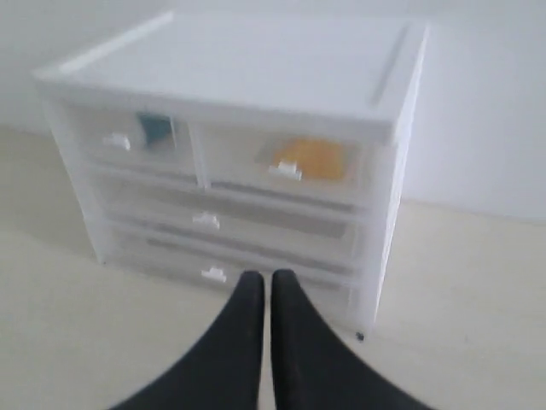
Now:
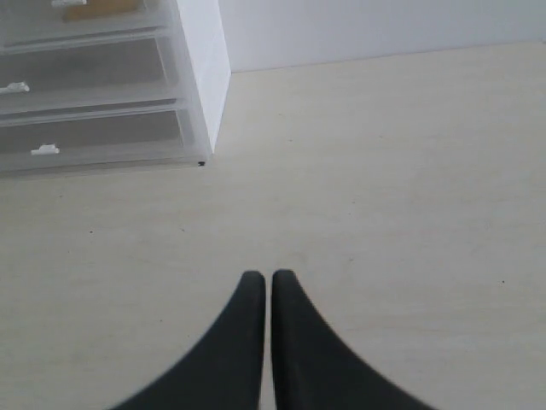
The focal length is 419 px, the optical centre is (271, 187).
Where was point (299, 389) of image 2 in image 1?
on the gripper
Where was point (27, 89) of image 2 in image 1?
[218, 225]
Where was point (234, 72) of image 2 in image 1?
[404, 204]
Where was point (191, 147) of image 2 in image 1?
[353, 314]
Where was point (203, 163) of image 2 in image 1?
[362, 337]
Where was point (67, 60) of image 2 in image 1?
[263, 216]
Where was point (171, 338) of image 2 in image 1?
out of view
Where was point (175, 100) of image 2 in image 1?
[351, 271]
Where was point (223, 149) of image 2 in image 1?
[385, 323]
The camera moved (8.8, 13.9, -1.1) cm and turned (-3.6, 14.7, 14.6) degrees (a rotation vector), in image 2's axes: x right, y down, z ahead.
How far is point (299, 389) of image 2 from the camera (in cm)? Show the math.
Same point in image 1: it moves with the camera, so can't triangulate
Depth ~ 6.5 cm
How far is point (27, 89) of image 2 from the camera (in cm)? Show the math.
Same point in image 1: (218, 225)
Lens distortion: small
With the camera's turn undone = (218, 225) rotated by (3.6, -14.7, -14.6) degrees = (113, 227)
Disparity in y = 227 - 89 = 138 px
Pixels from centre = 227 - 187 = 40 px
Depth = (focal length * move down - pixels from centre * move ahead) / disparity = (419 * 13.9 - 40 * (-1.1)) / 138 = (5824.1 - (-44)) / 138 = 5868.1 / 138 = 42.5 cm
